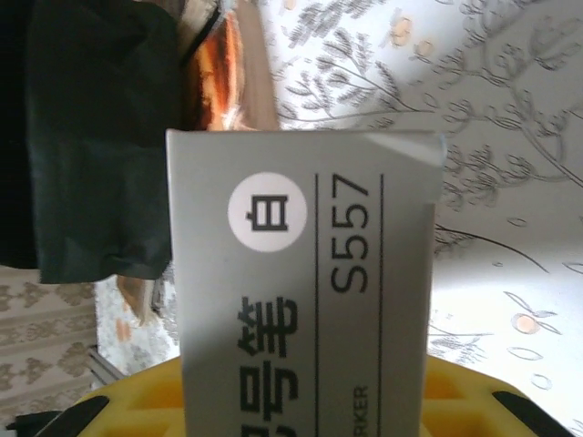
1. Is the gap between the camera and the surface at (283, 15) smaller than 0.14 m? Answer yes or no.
No.
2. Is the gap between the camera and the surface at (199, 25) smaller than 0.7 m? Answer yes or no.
Yes.
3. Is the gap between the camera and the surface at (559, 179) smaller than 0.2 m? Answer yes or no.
Yes.
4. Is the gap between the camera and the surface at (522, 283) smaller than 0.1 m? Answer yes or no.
No.
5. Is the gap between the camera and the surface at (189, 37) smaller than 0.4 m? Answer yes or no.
Yes.
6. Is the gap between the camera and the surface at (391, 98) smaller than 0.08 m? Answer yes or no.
No.
